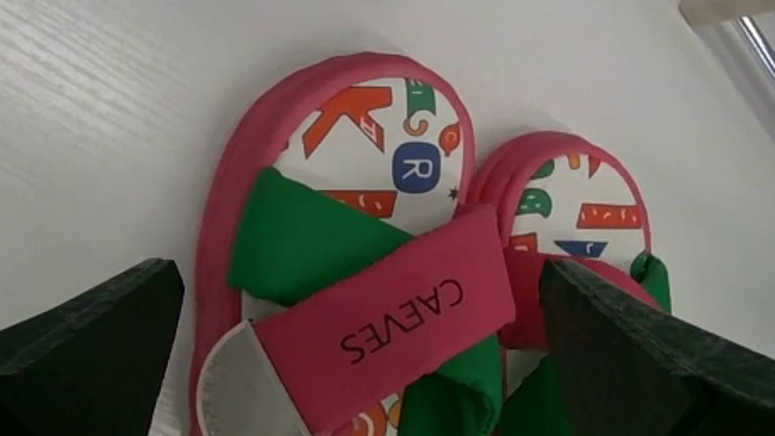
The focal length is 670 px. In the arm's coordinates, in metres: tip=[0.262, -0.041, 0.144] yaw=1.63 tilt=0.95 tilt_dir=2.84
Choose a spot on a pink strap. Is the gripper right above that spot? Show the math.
Pink strap: pixel (385, 326)
Going straight down, the gripper lands at: (246, 239)
Error right in the image ≈ 0.038 m
Error up in the image ≈ -0.028 m
Image right, in the arm's axes = (cos(yaw), sin(yaw)) = (cos(1.63), sin(1.63)) = (-0.059, 0.998)
Image up, in the arm's axes = (-sin(yaw), cos(yaw)) = (-0.998, -0.059)
Move = error right * image right + error up * image up = 0.038 * (-0.059, 0.998) + (-0.028) * (-0.998, -0.059) = (0.026, 0.040) m
Target = tip + move = (0.262, -0.041) + (0.026, 0.040) = (0.288, -0.001) m
Length of the move = sqrt(0.026^2 + 0.040^2) = 0.048 m
Lined up (within 0.02 m)? 0.048 >= 0.02, so no
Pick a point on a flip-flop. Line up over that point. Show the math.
Flip-flop: pixel (348, 163)
Going straight down, the gripper lands at: (246, 239)
Error right in the image ≈ 0.041 m
Error up in the image ≈ 0.028 m
Image right, in the arm's axes = (cos(yaw), sin(yaw)) = (cos(1.63), sin(1.63)) = (-0.059, 0.998)
Image up, in the arm's axes = (-sin(yaw), cos(yaw)) = (-0.998, -0.059)
Move = error right * image right + error up * image up = 0.041 * (-0.059, 0.998) + 0.028 * (-0.998, -0.059) = (-0.030, 0.039) m
Target = tip + move = (0.262, -0.041) + (-0.030, 0.039) = (0.232, -0.002) m
Length of the move = sqrt((-0.030)^2 + 0.039^2) = 0.049 m
Lined up to begin with (within 0.02 m)? 0.049 >= 0.02, so no
